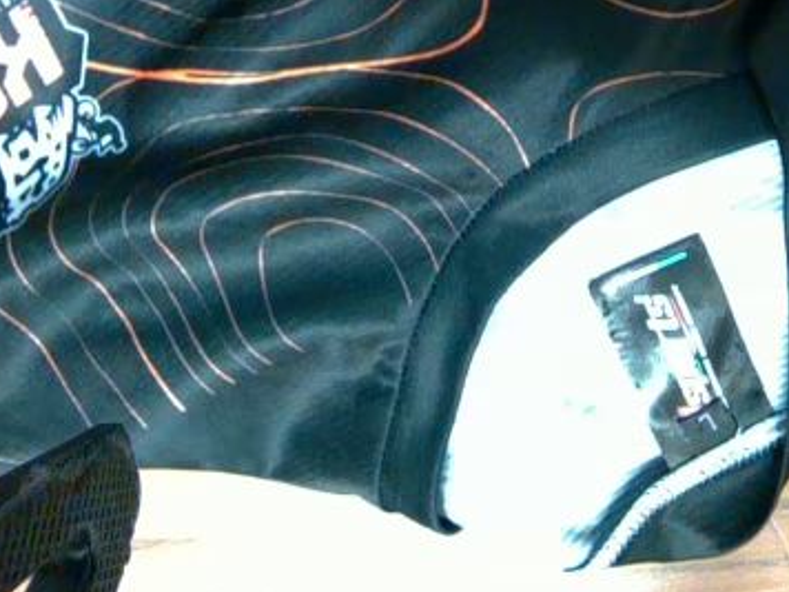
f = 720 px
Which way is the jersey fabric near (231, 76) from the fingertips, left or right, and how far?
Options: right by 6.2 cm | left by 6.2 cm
left by 6.2 cm
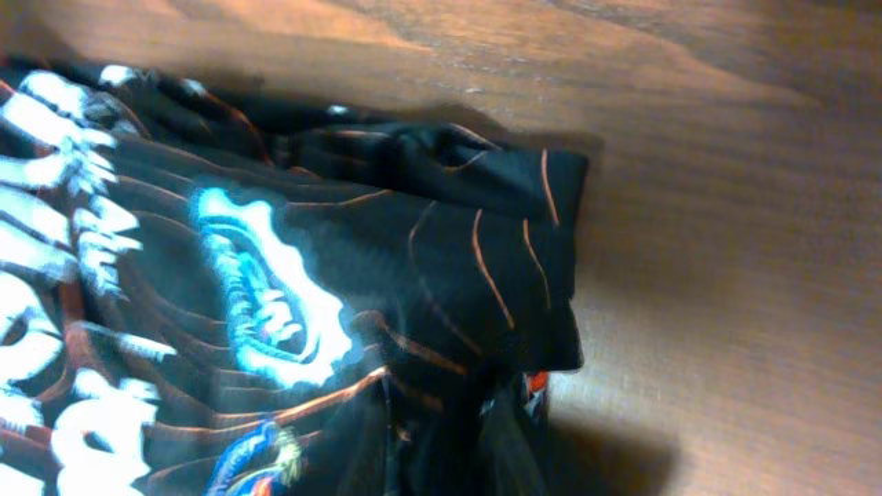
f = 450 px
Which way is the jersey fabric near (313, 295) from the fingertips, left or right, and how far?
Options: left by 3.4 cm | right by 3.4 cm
left by 3.4 cm
